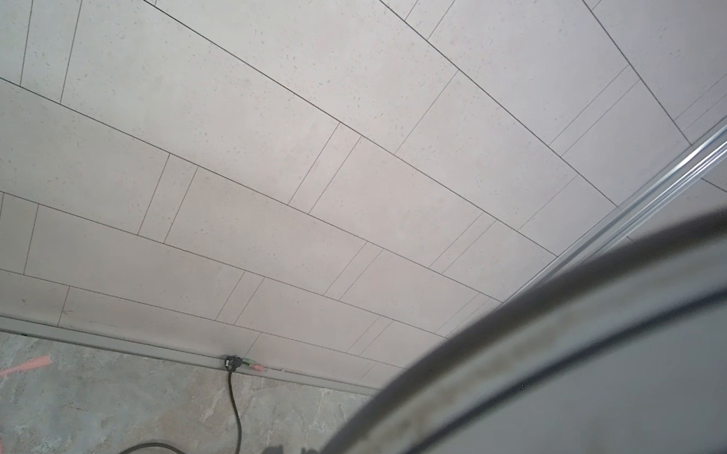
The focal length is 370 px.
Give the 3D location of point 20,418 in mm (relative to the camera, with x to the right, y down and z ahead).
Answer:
(-429, 225, 364)

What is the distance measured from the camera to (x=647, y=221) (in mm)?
759

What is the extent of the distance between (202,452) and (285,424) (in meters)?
0.17

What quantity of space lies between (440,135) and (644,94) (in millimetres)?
302

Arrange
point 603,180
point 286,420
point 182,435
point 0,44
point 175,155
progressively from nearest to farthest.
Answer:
point 0,44
point 175,155
point 182,435
point 286,420
point 603,180

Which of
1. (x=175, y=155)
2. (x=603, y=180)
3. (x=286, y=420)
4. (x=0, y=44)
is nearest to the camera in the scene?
(x=0, y=44)

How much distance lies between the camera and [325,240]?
1.939 feet

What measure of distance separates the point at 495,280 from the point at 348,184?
413 mm

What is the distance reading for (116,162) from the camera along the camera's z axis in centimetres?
39.9

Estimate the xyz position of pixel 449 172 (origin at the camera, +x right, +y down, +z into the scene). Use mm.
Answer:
(120, -73, 596)

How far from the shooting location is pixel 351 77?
0.46 m

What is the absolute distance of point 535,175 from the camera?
0.66 metres

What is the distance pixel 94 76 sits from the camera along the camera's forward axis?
34.5 cm

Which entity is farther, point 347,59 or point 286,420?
point 286,420

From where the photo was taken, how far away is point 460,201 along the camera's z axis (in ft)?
2.10

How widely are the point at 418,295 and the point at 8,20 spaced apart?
0.71m

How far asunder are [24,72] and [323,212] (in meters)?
0.39

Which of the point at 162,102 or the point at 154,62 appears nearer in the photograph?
the point at 154,62

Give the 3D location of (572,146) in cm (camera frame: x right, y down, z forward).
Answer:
(30.3, -11.0, 64.8)

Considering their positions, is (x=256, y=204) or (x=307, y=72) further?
(x=256, y=204)

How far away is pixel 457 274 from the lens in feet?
2.48

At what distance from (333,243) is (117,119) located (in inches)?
13.78

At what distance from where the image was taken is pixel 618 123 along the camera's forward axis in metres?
0.65
